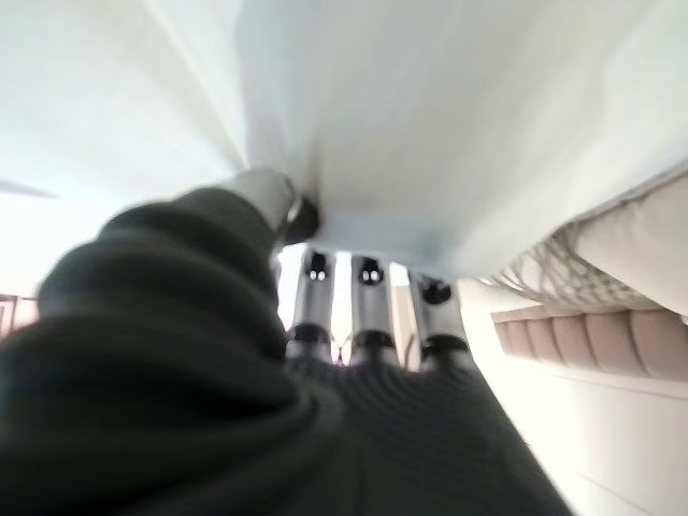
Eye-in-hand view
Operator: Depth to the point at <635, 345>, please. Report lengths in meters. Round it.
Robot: 0.91
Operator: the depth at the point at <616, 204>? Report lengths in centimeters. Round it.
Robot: 60
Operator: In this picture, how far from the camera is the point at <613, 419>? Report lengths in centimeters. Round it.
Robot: 113
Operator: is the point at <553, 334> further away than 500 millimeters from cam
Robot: Yes
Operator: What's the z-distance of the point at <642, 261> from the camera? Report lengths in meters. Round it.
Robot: 0.61
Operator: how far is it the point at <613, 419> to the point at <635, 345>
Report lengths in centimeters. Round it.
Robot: 41
